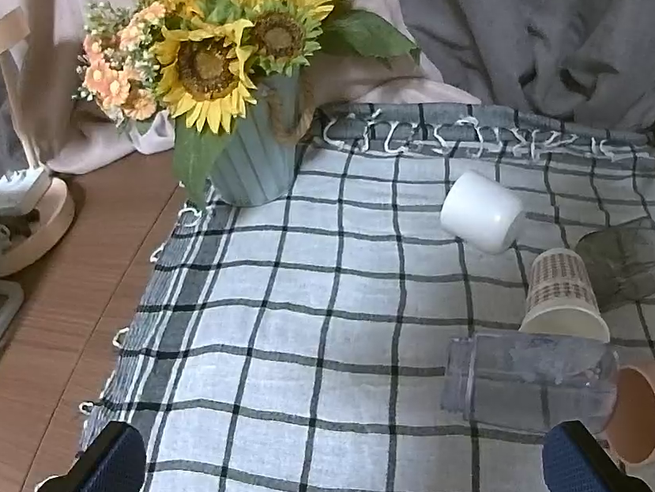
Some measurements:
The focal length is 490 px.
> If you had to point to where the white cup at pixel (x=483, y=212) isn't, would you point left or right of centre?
Left
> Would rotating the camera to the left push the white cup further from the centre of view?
Yes
